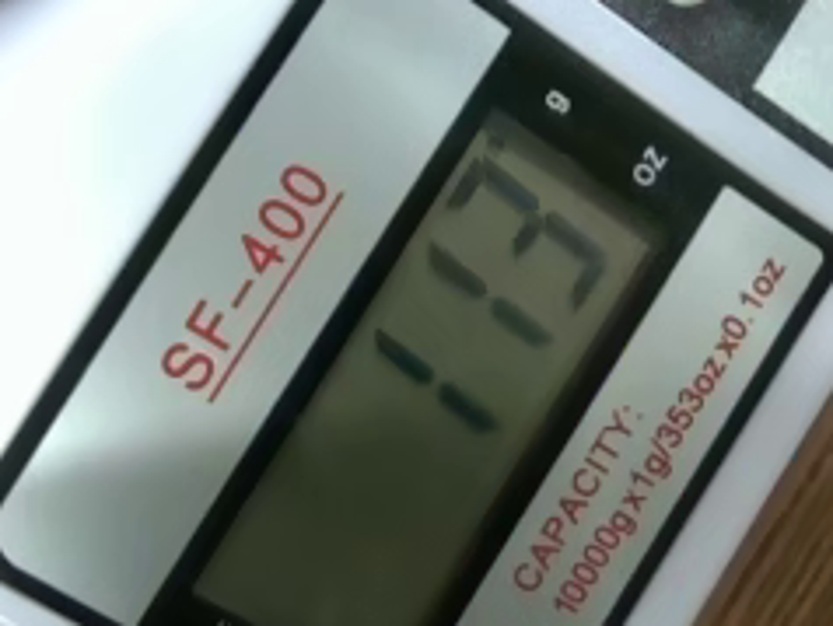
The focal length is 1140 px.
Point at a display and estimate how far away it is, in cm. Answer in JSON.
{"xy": [509, 285], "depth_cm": 10.5}
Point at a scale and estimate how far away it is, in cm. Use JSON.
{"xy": [260, 306], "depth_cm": 10.1}
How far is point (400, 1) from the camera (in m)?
0.10
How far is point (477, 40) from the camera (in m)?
0.10
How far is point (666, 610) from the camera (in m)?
0.11
